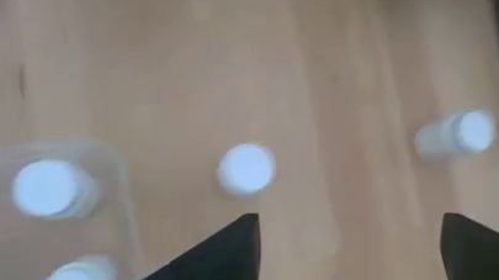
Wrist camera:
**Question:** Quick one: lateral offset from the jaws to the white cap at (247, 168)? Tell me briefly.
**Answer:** 5.7 centimeters to the left.

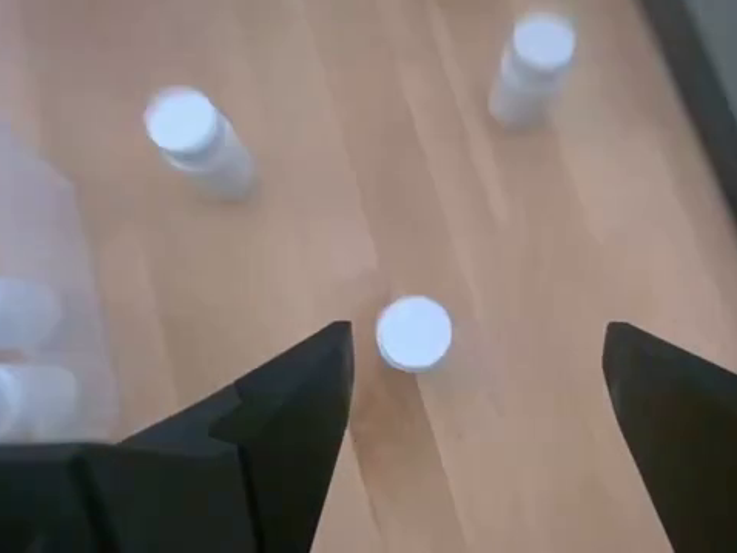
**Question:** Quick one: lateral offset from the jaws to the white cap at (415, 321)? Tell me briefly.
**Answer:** 1.9 centimeters to the left.

